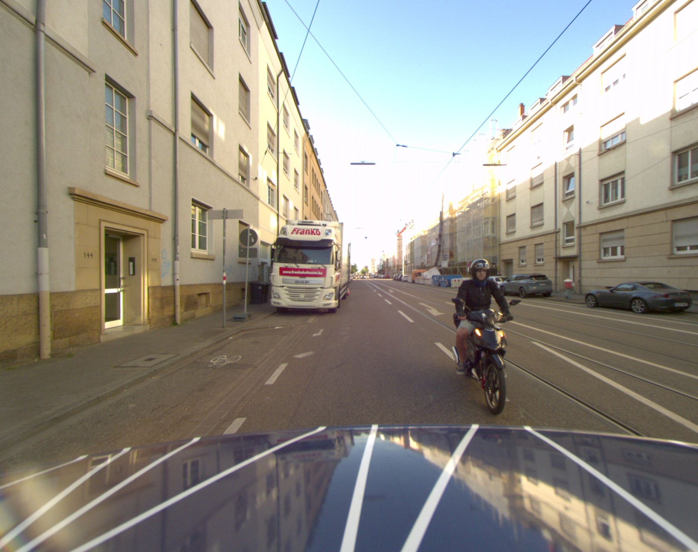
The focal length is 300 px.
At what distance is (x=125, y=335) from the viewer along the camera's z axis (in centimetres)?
739

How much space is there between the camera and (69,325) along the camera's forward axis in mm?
5924

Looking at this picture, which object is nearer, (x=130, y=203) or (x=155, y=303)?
(x=130, y=203)

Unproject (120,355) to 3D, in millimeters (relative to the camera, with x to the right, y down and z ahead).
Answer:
(-4383, 1543, 6215)

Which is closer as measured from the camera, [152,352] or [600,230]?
[152,352]

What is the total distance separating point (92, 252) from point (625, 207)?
2229cm

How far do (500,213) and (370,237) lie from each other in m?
13.9

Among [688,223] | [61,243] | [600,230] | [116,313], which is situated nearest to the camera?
[61,243]

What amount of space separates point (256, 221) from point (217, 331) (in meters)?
8.61

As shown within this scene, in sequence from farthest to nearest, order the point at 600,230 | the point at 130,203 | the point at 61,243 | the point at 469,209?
the point at 469,209 → the point at 600,230 → the point at 130,203 → the point at 61,243

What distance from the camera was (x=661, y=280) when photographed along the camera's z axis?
13.0 metres

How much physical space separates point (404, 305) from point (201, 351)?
404 inches

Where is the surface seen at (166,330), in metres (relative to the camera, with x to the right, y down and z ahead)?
(-4.90, 1.50, 8.60)

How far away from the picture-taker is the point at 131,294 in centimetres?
769

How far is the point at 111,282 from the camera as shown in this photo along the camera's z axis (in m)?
8.19

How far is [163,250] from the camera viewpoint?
28.2 ft

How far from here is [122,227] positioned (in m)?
7.16

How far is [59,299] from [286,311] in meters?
6.23

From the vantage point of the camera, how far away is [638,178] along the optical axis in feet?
46.6

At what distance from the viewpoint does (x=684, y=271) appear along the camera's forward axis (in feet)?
39.4

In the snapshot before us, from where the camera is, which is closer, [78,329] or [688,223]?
[78,329]

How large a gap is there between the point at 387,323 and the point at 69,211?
8088 millimetres

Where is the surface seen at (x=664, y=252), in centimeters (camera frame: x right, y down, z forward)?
(1520, -113, 1285)
